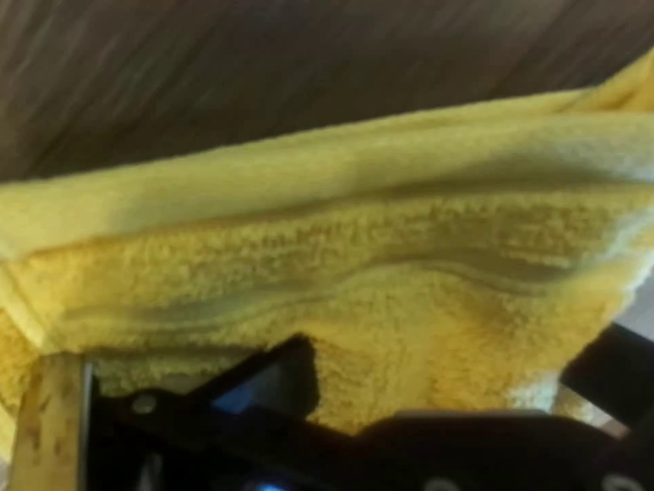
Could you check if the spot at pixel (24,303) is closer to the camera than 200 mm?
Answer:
yes
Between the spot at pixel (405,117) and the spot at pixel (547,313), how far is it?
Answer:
~62 mm
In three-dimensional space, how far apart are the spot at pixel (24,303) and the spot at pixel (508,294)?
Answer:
~112 mm
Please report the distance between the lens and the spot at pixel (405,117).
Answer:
~107 mm
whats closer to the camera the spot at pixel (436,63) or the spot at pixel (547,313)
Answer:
the spot at pixel (436,63)
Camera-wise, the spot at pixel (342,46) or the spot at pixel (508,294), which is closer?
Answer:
the spot at pixel (342,46)
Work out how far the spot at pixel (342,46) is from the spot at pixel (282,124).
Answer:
~20 mm
